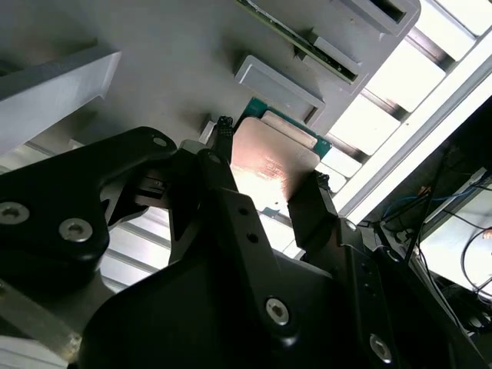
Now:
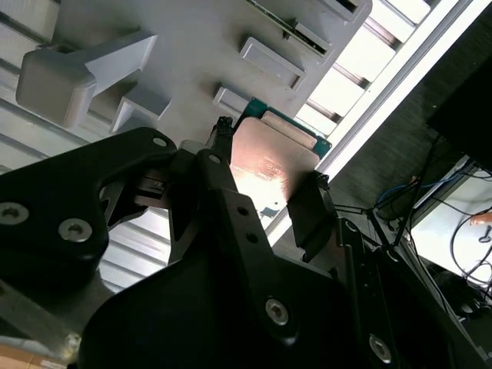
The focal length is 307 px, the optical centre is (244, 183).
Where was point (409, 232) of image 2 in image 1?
[418, 246]
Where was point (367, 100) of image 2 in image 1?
[403, 135]
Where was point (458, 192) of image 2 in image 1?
[471, 204]
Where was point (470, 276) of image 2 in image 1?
[481, 291]
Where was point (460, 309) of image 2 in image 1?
[469, 323]
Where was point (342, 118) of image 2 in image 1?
[369, 156]
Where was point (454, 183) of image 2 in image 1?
[467, 195]
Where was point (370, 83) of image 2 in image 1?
[408, 113]
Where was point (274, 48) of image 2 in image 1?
[281, 70]
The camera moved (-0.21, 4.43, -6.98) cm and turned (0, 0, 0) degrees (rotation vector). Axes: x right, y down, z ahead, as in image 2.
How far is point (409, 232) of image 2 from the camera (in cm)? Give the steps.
Match in image 1: (418, 246)
Lens distortion: small
Corrected for the turn = (418, 246) rotated by (0, 0, 0) degrees = (418, 246)
Shift in y = 246 - 232 = 14 px
Pixels from centre = 246 - 183 = 63 px
Depth = (focal length * move down - pixels from centre * move ahead) / shift = (307 * 4.43 - 63 * (-6.98)) / 14 = (1360.01 - (-439.74)) / 14 = 1799.75 / 14 = 128.6 cm
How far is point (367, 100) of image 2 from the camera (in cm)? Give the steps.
Match in image 1: (403, 135)
Lens distortion: small
Corrected for the turn = (403, 135) rotated by (0, 0, 0) degrees = (403, 135)
Shift in x = 403 - 367 = 36 px
Pixels from centre = 403 - 244 = 159 px
Depth = (focal length * move right - pixels from centre * move ahead) / shift = (307 * (-0.21) - 159 * (-6.98)) / 36 = (-64.47 - (-1109.82)) / 36 = 1045.35 / 36 = 29.0 cm
